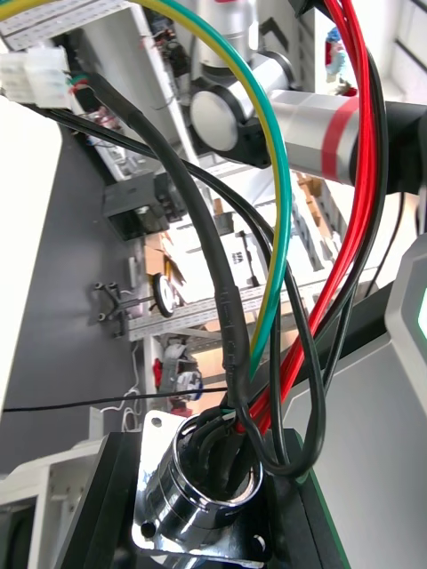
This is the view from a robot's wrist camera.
How far off is point (84, 222) from point (337, 398)?
Options: 5 feet | 8 feet
Answer: 8 feet
How far off is point (86, 308) from point (406, 436)?
Options: 3 feet | 2 feet | 7 feet
Answer: 7 feet
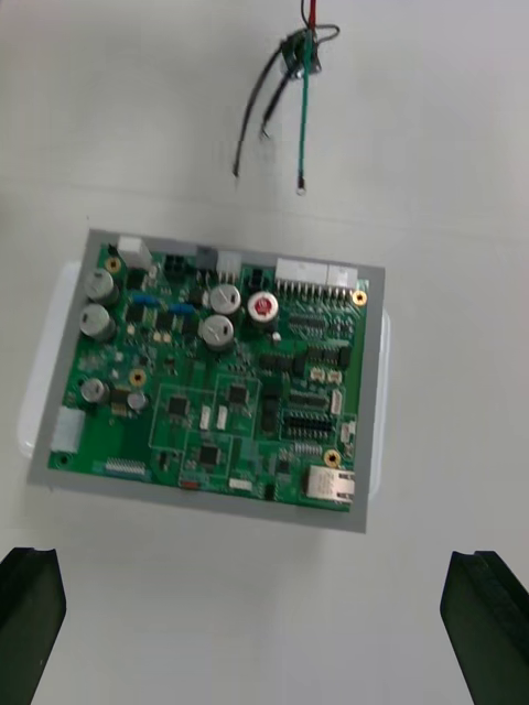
How far off is point (25, 129) from point (168, 683)?
Options: 3 feet | 2 feet
Answer: 2 feet
How far off is point (234, 76) from point (110, 636)?
Options: 2 feet | 1 foot
Answer: 2 feet
